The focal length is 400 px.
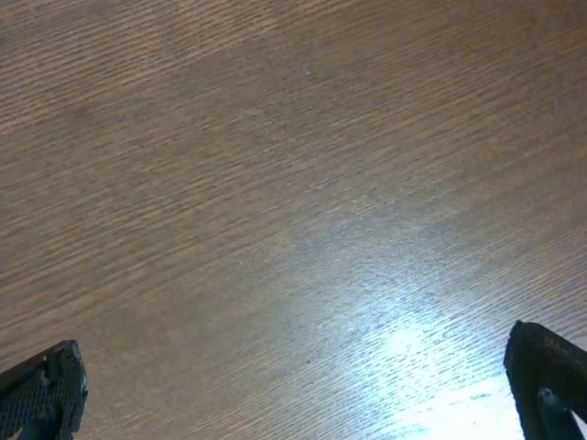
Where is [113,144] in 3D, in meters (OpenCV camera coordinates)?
(-0.094, -0.039, 0.201)

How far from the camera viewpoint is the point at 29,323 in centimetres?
20.0

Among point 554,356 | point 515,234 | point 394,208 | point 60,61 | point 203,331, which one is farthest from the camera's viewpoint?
point 515,234

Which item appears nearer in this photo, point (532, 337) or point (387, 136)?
point (532, 337)

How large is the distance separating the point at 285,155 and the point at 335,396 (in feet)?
0.503

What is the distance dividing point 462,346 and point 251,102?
0.690 ft

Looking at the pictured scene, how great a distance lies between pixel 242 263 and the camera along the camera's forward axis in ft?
0.742

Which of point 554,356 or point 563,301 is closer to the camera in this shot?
point 554,356

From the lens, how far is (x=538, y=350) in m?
0.080

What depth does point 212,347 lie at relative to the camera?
227mm

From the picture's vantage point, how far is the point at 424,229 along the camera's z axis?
25.4 cm

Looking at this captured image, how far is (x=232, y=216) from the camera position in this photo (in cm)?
22.2

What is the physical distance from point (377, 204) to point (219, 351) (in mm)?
128

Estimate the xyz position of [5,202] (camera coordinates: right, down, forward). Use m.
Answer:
(-0.145, -0.009, 0.191)

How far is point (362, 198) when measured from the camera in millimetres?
240

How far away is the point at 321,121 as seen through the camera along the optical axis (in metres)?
0.228

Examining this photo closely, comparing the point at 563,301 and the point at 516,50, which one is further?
the point at 563,301

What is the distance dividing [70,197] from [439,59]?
0.225m

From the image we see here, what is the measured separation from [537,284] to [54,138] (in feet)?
1.033

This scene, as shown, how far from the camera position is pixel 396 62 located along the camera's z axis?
0.236 m

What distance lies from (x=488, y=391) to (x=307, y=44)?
10.23 inches

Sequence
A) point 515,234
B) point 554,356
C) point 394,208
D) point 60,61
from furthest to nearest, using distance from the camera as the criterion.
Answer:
point 515,234, point 394,208, point 60,61, point 554,356

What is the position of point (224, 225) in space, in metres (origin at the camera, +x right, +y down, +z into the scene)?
(-0.039, 0.003, 0.221)
